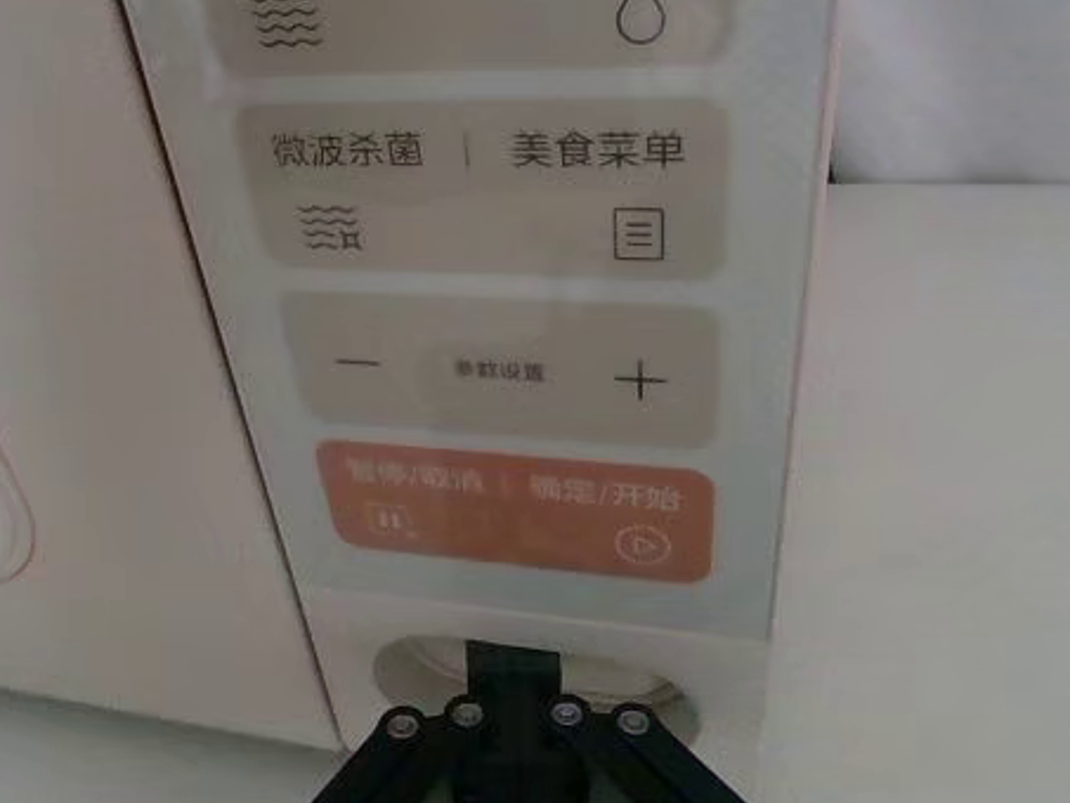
**Work out how long the orange-red key is.**
5.8 centimeters.

**Given the control panel and the orange-red key, return the one closer to the camera.**
The control panel.

**depth from camera for the button**
14.4 centimeters.

